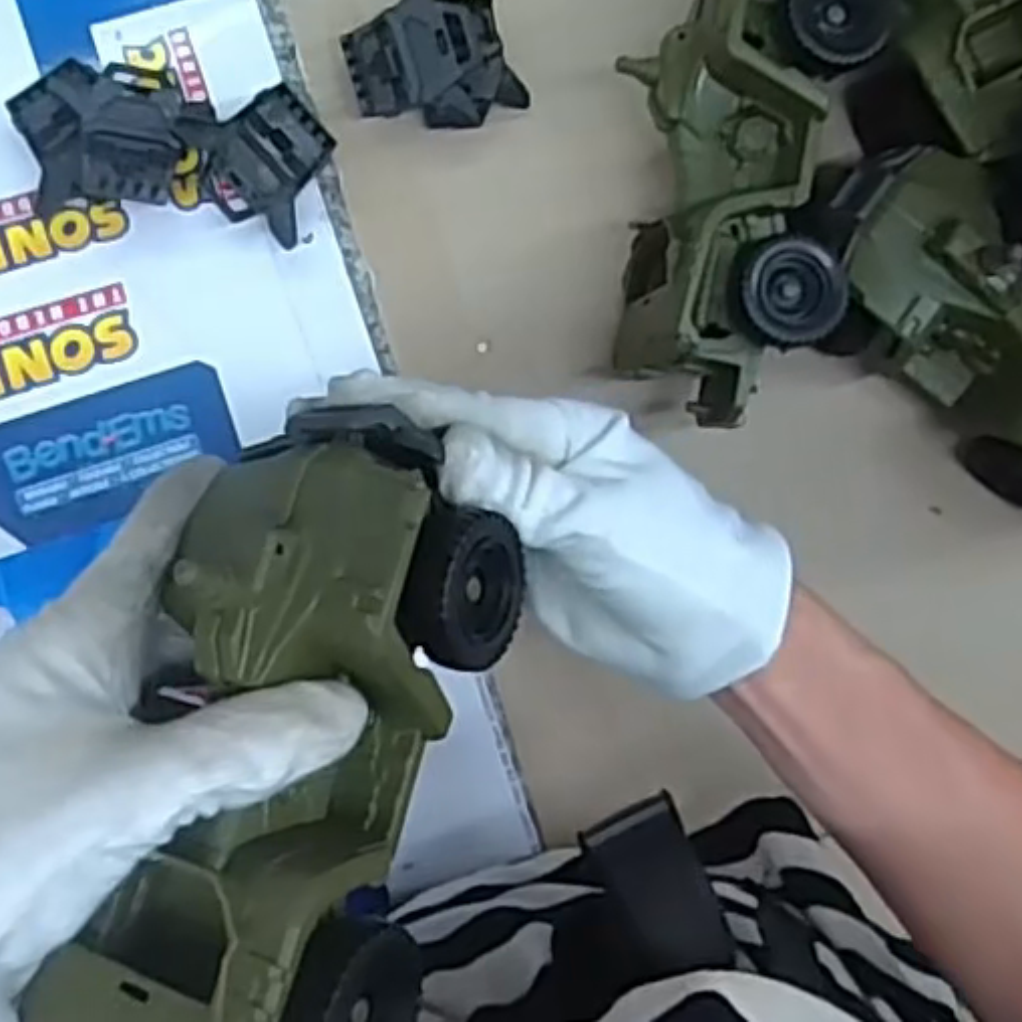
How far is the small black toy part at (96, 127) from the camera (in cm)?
50.4
